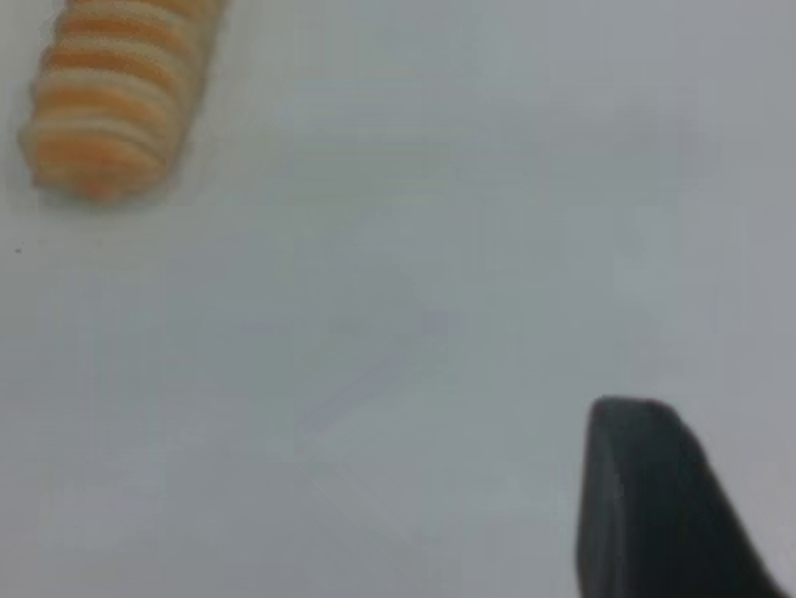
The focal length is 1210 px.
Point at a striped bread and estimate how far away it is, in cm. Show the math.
Location: (123, 65)
Endpoints: (55, 27), (205, 69)
Size in the image = sqrt((205 - 55)^2 + (69 - 27)^2) = 156 px
Actual size ≈ 6.3 cm
Distance from the camera = focal length * actual size / size in the image = 1210 * 6.3 / 156 = 48.9 cm
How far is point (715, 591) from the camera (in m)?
0.090
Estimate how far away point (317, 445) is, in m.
0.438
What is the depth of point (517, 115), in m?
0.515
